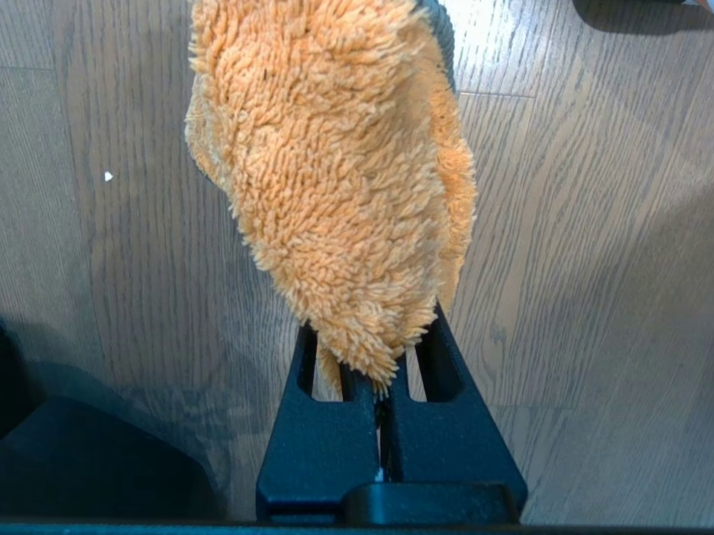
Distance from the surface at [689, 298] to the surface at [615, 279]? about 8.1 centimetres
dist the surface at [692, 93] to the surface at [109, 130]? about 47.6 centimetres
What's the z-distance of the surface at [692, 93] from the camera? about 40.4 centimetres
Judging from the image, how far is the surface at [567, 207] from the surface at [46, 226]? about 46.5 centimetres
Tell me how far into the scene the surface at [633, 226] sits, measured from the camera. about 45.0 centimetres
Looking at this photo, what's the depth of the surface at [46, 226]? about 40.7 centimetres
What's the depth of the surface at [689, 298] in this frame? about 48.7 centimetres
